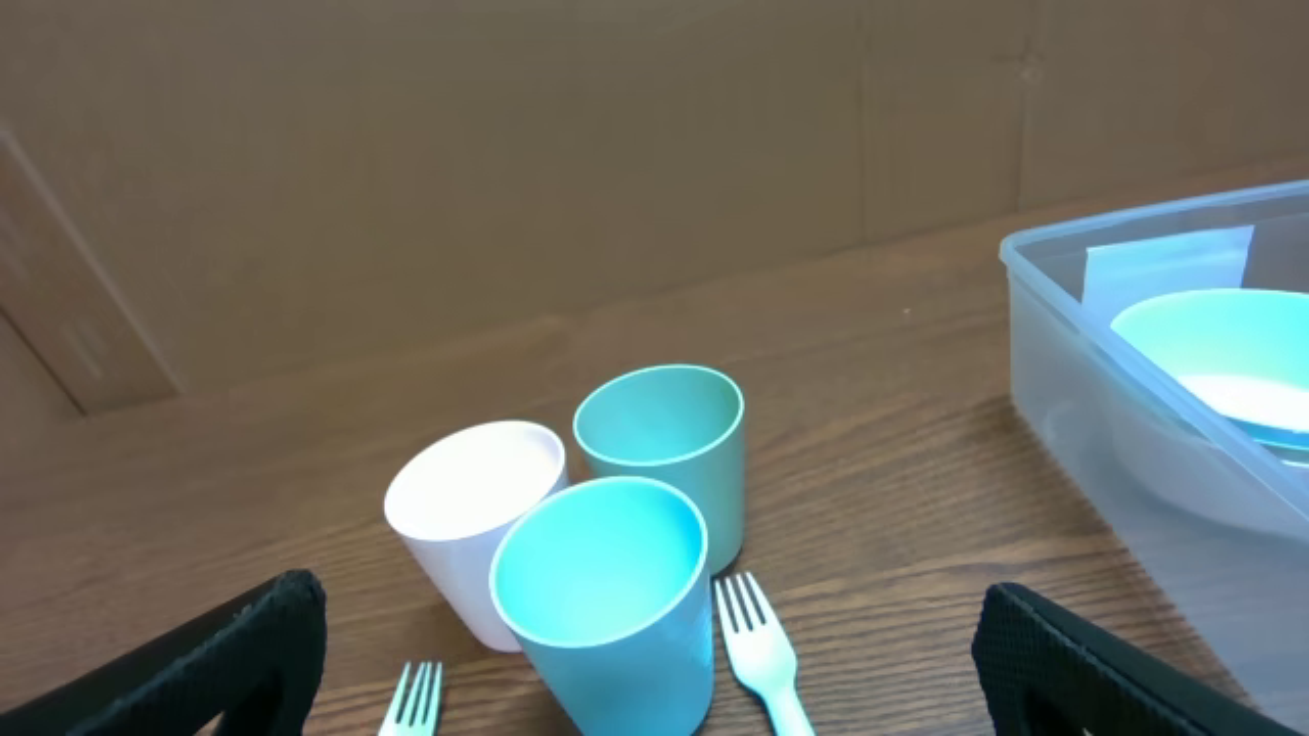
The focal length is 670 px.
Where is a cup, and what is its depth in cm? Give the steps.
Pixel: (471, 483)
Endpoints: (445, 596), (496, 421)
Span in the image = √((496 - 445)² + (596 - 421)²) = 182 px
True span ≈ 7.7 cm
Distance = focal length · true span / span in the image = 670 · 7.7 / 182 = 28.3 cm
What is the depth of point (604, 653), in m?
0.19
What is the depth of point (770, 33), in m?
0.52
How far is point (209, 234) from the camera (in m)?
0.55
